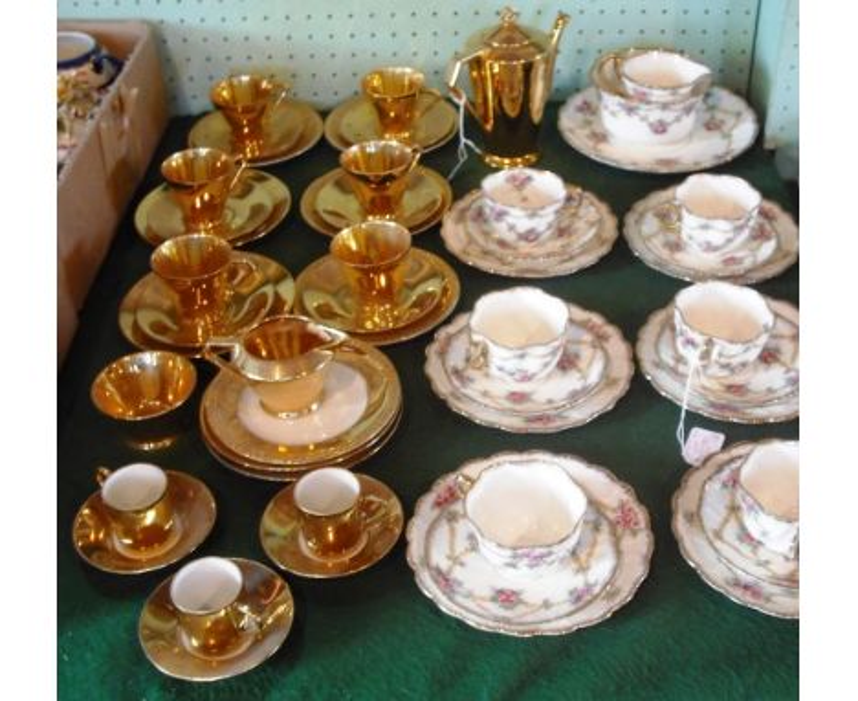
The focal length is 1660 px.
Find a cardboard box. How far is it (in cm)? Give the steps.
Pixel: (105, 162)
Opposite edges: (61, 360), (142, 22)
Span in pixels = √((142 - 61)² + (360 - 22)²) = 348 px
Physical span ≈ 35.2 cm
Depth = focal length × physical span / span in pixels = 1660 × 35.2 / 348 = 167.9 cm
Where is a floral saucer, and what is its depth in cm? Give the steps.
Pixel: (541, 595)
Opposite edges: (409, 562), (651, 553)
Span in pixels = √((651 - 409)² + (562 - 553)²) = 242 px
Physical span ≈ 19.1 cm
Depth = focal length × physical span / span in pixels = 1660 × 19.1 / 242 = 131.0 cm
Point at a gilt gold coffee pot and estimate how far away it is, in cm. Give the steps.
Pixel: (508, 87)
Opposite edges: (501, 166), (516, 11)
Span in pixels = √((516 - 501)² + (166 - 11)²) = 156 px
Physical span ≈ 15.9 cm
Depth = focal length × physical span / span in pixels = 1660 × 15.9 / 156 = 169.2 cm
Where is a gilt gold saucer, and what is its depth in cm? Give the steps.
Pixel: (187, 340)
Opposite edges: (120, 329), (294, 285)
Span in pixels = √((294 - 120)² + (329 - 285)²) = 179 px
Physical span ≈ 17.1 cm
Depth = focal length × physical span / span in pixels = 1660 × 17.1 / 179 = 158.6 cm
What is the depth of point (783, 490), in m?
1.335
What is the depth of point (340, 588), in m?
1.323
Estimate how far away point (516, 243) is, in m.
1.633
